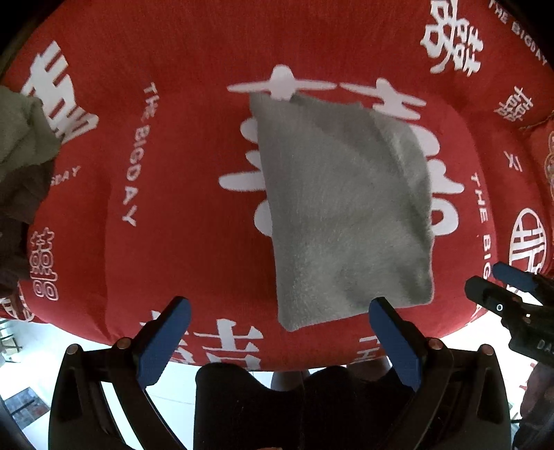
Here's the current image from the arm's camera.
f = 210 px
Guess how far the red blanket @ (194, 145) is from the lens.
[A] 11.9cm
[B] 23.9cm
[B] 23.9cm
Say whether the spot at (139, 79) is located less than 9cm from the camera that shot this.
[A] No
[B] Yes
[A] No
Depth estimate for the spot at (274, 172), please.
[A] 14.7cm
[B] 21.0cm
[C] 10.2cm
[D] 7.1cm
[B] 21.0cm
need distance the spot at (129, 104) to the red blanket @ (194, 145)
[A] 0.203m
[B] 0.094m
[A] 0.203m
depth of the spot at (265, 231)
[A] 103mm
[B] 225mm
[B] 225mm
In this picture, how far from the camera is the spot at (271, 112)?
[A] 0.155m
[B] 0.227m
[B] 0.227m
